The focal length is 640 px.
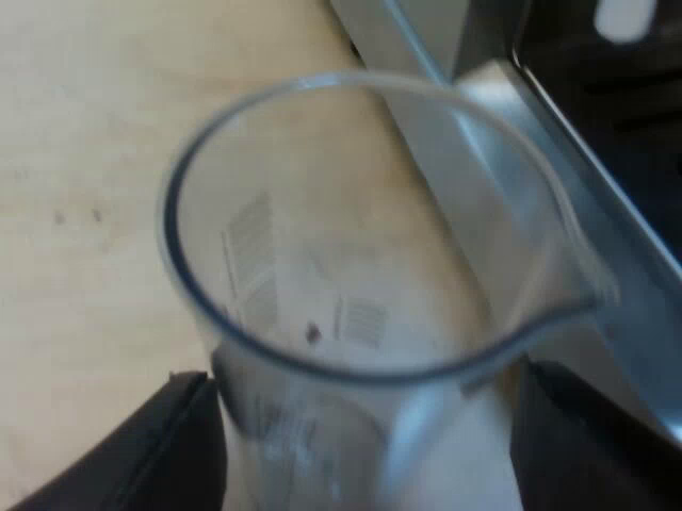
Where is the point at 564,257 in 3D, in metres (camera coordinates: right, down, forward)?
(0.054, -0.004, 0.163)

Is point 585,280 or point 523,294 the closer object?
point 585,280

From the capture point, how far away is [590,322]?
151 millimetres

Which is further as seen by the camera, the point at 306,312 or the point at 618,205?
the point at 306,312

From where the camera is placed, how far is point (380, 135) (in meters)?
0.253

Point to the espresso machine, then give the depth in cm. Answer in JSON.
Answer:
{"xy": [584, 162], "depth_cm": 17.4}

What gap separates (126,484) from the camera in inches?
3.12

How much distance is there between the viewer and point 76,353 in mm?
189

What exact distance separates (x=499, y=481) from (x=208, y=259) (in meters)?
0.112

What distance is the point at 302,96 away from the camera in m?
0.262

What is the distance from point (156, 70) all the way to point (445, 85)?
13.0 cm

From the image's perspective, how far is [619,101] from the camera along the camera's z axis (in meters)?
0.188

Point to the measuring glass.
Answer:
(362, 266)

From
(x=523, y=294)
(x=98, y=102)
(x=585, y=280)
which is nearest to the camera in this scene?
(x=585, y=280)

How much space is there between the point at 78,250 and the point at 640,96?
0.179 metres

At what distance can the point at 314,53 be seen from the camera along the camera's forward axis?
0.912ft

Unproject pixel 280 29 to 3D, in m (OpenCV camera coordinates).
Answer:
(-0.030, -0.107, 0.286)

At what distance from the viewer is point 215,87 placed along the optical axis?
261 mm

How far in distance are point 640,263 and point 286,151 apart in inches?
5.34
